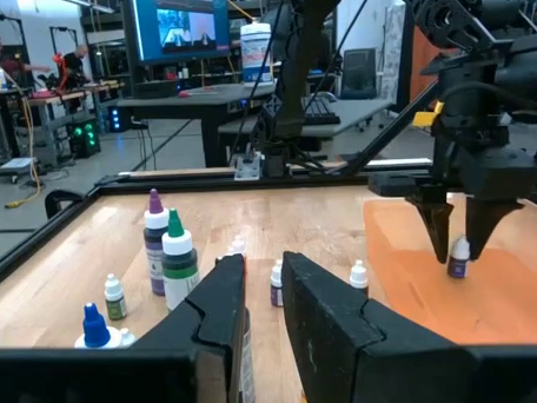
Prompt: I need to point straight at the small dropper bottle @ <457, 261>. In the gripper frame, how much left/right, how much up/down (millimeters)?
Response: 247 mm right; 154 mm down

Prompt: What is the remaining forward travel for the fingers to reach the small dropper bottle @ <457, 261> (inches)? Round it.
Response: 11 in

